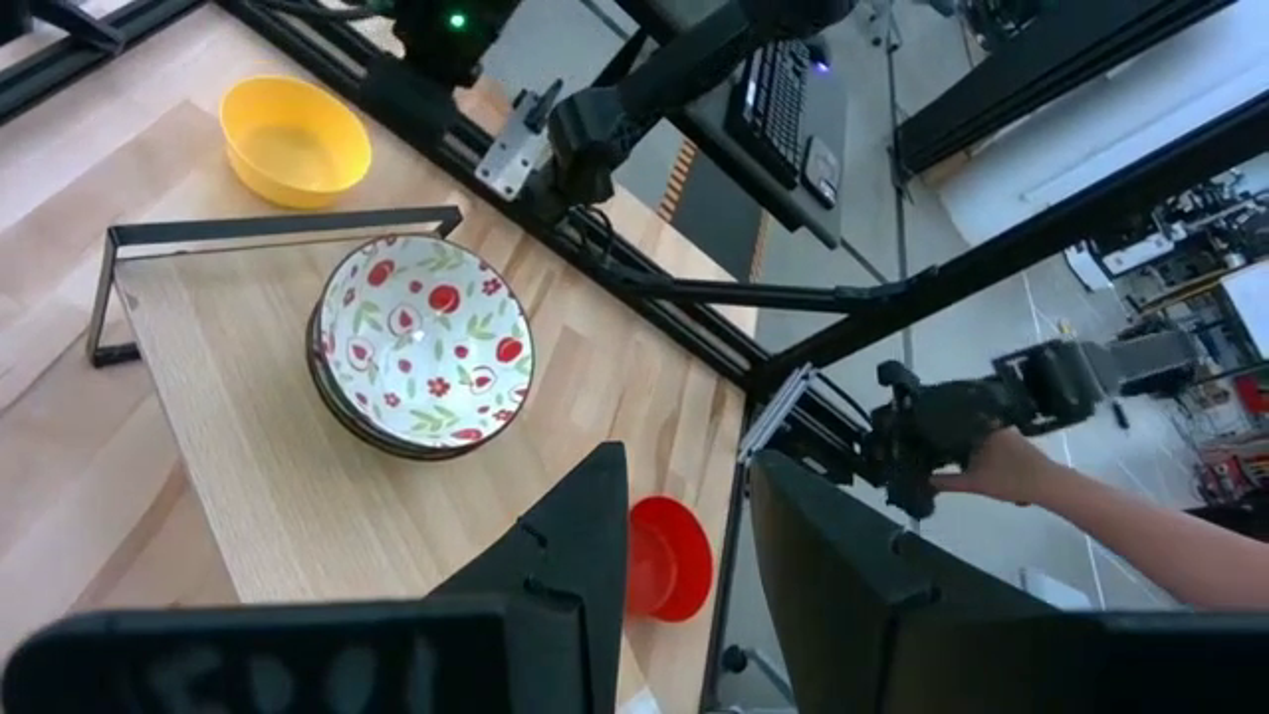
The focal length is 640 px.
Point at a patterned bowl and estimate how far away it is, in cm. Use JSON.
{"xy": [425, 340], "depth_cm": 38.5}
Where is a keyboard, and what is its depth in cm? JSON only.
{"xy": [764, 108], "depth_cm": 100.7}
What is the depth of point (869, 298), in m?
0.74
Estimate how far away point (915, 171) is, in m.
4.22
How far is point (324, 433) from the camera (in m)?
0.37
